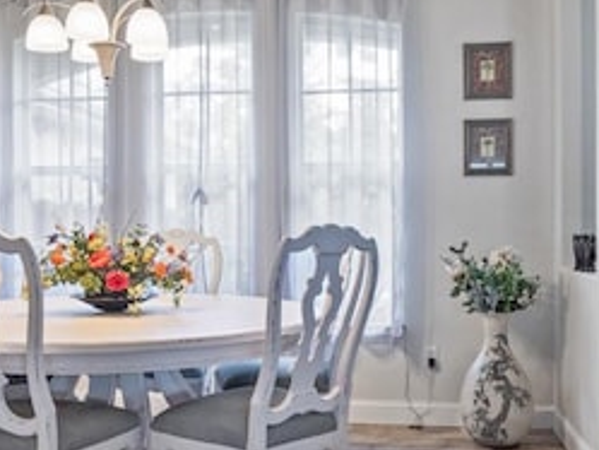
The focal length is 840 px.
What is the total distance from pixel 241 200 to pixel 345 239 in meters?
2.12

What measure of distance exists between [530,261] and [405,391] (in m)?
0.95

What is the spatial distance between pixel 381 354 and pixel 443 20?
71.2 inches

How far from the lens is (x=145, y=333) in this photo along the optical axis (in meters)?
2.49

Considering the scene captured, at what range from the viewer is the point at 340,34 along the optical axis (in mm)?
4448

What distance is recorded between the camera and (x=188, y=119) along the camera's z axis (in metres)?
4.58

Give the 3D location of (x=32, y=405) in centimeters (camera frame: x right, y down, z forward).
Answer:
(-76, 52, 241)

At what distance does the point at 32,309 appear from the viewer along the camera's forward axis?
2.22 meters

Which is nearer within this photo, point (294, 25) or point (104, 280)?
point (104, 280)

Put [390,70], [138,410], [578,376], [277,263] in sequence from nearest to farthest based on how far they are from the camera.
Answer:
1. [277,263]
2. [138,410]
3. [578,376]
4. [390,70]

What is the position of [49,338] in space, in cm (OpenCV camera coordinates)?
(-71, 32, 241)

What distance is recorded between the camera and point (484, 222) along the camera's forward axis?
4.38 meters

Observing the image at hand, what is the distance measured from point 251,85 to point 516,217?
1572 millimetres

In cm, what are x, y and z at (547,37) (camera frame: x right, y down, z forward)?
(129, -97, 432)

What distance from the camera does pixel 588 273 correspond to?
3.56 meters

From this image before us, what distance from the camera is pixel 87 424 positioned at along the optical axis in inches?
97.1

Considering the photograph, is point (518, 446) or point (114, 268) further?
point (518, 446)

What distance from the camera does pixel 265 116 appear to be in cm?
447

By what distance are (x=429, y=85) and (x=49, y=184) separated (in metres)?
2.17

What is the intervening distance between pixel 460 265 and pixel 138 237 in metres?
1.79

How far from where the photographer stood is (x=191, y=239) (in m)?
3.93

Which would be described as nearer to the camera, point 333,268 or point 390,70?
point 333,268

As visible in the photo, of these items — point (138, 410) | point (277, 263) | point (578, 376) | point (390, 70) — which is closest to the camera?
point (277, 263)
